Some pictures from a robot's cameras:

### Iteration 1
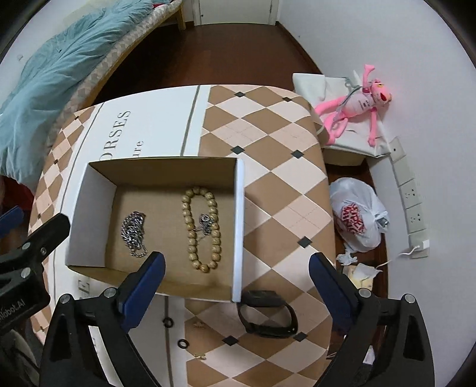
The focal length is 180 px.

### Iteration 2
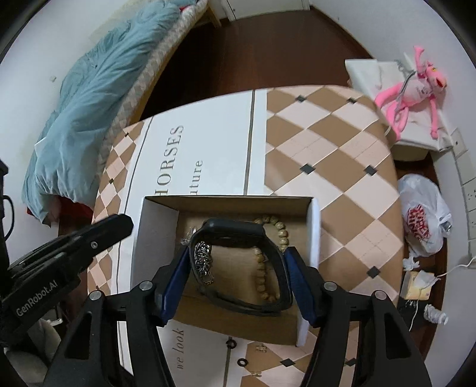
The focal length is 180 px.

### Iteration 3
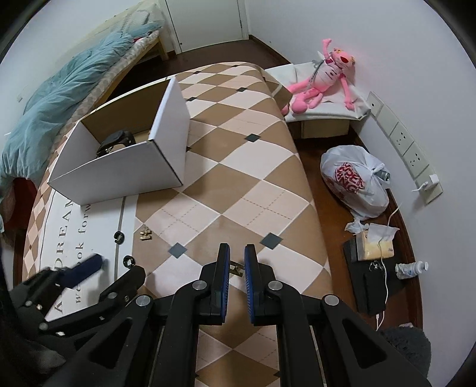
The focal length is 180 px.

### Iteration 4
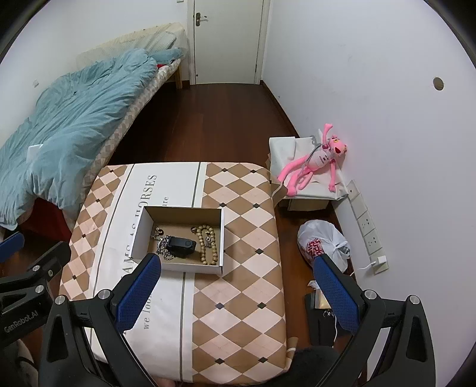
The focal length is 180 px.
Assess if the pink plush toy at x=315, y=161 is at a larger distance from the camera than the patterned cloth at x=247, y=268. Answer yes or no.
yes
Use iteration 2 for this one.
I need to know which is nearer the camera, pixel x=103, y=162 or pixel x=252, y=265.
Checking pixel x=103, y=162 against pixel x=252, y=265, the one with less depth is pixel x=252, y=265.
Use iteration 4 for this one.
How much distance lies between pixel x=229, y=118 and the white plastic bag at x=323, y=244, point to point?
In the real scene, pixel x=229, y=118 and the white plastic bag at x=323, y=244 are separated by 130.0 cm, point to point.
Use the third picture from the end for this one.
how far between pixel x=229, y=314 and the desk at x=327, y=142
The 3D distance between pixel x=229, y=314 and the desk at x=327, y=142 comes to 23.4 cm.
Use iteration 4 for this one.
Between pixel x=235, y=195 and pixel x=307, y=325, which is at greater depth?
Depth comparison of pixel x=235, y=195 and pixel x=307, y=325: the farther is pixel x=307, y=325.
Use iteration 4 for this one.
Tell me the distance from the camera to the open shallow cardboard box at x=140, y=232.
The depth of the open shallow cardboard box at x=140, y=232 is 34.0 cm.
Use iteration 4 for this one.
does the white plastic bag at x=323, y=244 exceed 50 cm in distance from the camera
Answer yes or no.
yes
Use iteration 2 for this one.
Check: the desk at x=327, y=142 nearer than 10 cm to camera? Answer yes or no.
no
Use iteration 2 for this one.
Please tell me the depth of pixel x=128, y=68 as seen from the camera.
Along the camera's viewing axis, pixel x=128, y=68 is 41.6 cm out.
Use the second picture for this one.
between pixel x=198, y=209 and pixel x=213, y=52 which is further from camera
Comparing pixel x=198, y=209 with pixel x=213, y=52, the object at greater depth is pixel x=213, y=52.
